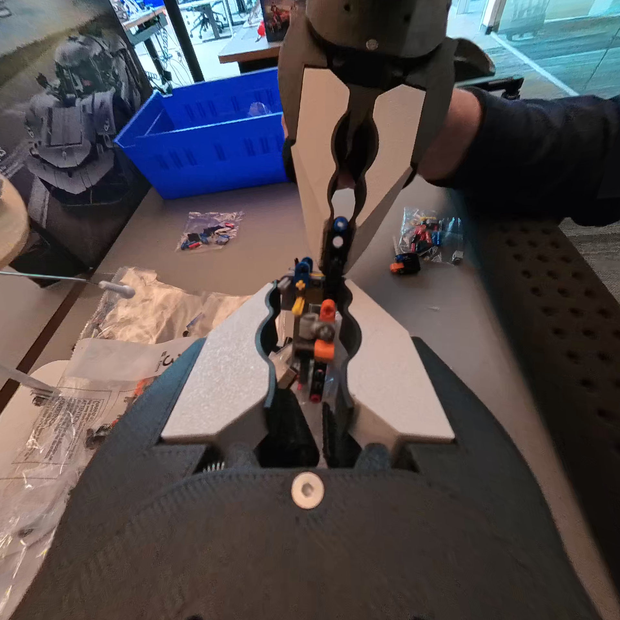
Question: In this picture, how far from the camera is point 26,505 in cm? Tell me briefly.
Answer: The depth is 19.5 cm.

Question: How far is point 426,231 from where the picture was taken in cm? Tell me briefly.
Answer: I'd say 33.0 cm.

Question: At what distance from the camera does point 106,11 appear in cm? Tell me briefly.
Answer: Somewhere near 40.7 cm.

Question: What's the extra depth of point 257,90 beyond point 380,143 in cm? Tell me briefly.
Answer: Point 257,90 is farther by 35.8 cm.

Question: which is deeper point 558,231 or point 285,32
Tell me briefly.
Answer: point 285,32

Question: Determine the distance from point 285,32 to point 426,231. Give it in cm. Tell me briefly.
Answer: I get 150.8 cm.

